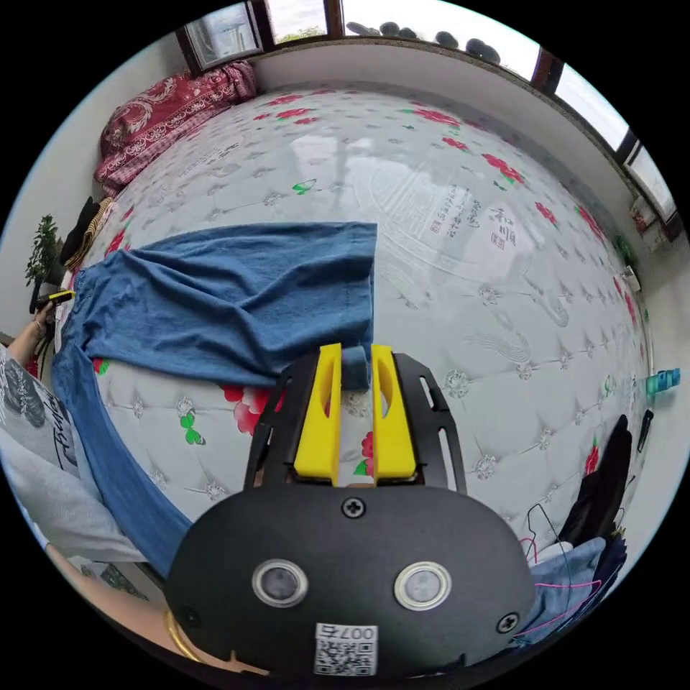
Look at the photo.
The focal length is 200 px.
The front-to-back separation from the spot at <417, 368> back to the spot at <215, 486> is 70mm.
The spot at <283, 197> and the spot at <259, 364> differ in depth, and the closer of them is the spot at <259, 364>.
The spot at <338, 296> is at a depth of 195mm.
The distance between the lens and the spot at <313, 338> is 180mm.
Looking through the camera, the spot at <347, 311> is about 188mm away.
